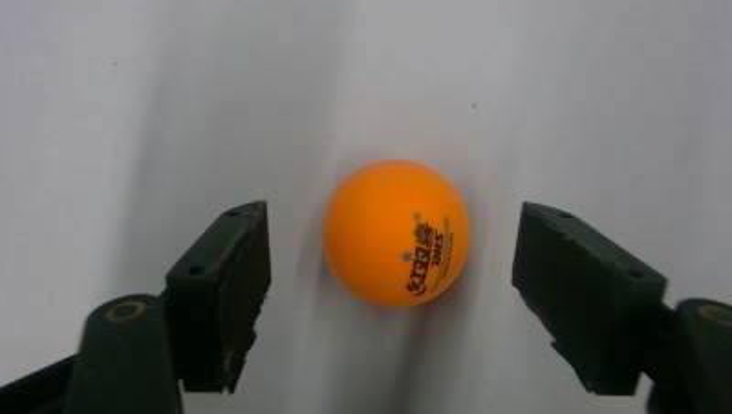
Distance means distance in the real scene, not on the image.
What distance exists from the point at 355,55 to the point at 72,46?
0.106 meters

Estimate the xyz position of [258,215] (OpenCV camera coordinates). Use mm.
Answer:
(-24, 2, 90)

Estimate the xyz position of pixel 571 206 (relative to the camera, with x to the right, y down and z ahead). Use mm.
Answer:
(67, 0, 130)

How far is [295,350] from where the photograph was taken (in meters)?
0.135

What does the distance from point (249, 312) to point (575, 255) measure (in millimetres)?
66

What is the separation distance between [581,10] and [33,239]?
0.208 m

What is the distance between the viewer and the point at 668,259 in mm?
128

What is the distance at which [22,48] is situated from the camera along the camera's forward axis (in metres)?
0.145

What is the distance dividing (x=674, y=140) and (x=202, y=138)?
0.158 meters

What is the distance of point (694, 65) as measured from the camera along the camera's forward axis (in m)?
0.128

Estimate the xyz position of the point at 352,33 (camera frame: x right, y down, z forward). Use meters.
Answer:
(-0.005, -0.060, 0.136)

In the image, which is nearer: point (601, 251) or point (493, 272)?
point (601, 251)

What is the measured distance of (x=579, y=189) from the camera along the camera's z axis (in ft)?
0.427

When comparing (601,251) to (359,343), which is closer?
(601,251)

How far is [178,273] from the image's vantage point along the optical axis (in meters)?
0.064

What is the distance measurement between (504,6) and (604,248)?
0.095 m

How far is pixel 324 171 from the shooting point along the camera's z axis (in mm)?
136

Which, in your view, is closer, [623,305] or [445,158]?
[623,305]

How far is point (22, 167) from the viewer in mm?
143

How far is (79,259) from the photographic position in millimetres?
141

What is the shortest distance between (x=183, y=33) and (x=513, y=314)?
15.0cm
